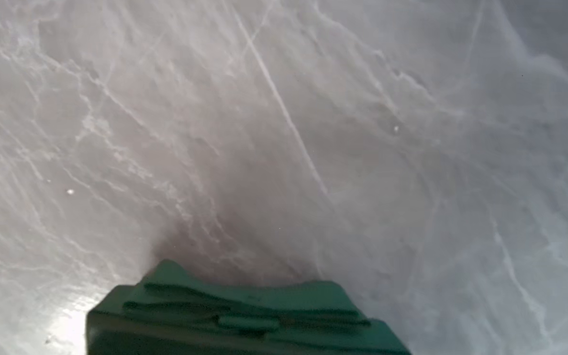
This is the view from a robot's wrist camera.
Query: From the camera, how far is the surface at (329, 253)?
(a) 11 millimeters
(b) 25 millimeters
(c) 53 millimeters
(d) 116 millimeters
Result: d
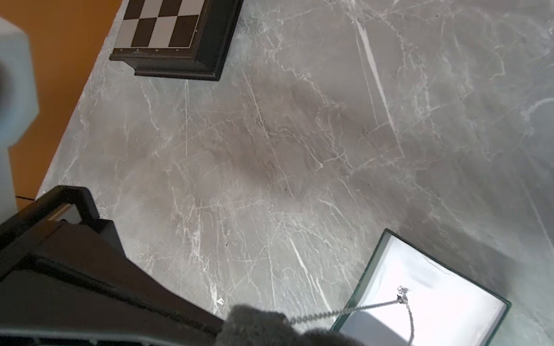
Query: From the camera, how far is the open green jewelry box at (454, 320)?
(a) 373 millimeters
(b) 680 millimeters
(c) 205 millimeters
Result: c
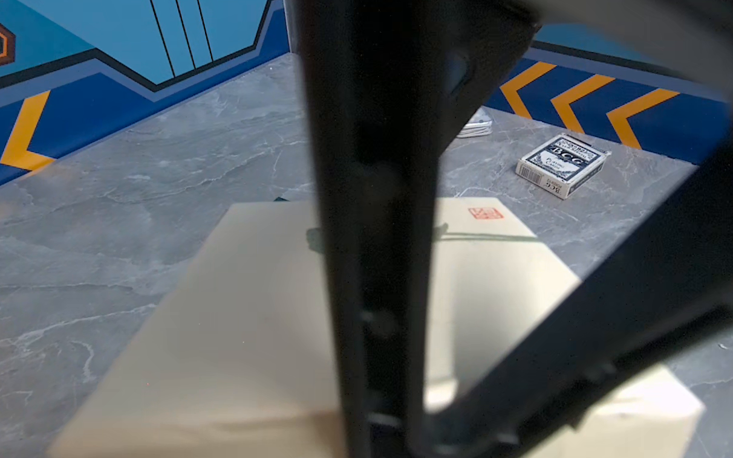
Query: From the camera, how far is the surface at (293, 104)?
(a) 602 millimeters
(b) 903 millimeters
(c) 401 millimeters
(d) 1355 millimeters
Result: a
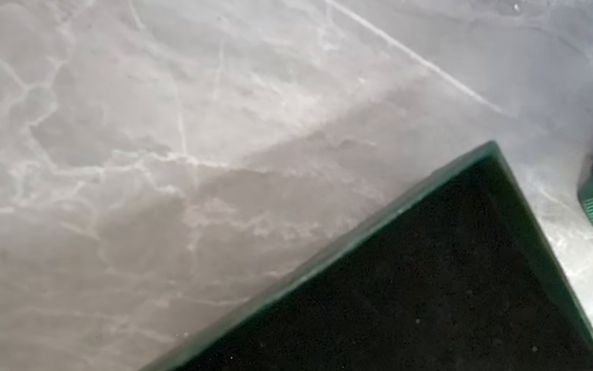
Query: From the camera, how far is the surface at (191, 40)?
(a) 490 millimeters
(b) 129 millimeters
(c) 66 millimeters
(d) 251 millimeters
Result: b
